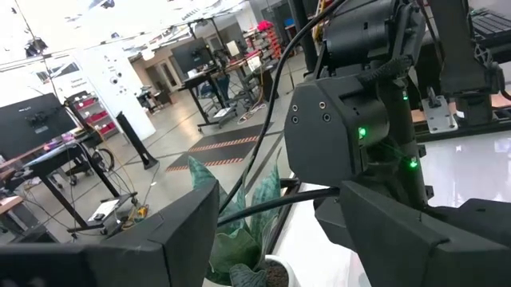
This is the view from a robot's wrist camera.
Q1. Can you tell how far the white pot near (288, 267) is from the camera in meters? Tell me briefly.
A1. Somewhere near 0.332 metres.

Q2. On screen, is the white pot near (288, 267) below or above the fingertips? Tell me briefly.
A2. In the photo, the white pot near (288, 267) is below the fingertips.

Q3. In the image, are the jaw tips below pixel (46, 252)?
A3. No.

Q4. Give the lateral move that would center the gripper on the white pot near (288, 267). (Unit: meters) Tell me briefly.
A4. Roughly 0.029 metres right for the white pot near (288, 267).

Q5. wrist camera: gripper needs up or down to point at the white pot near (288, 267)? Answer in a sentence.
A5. Camera frame says down.

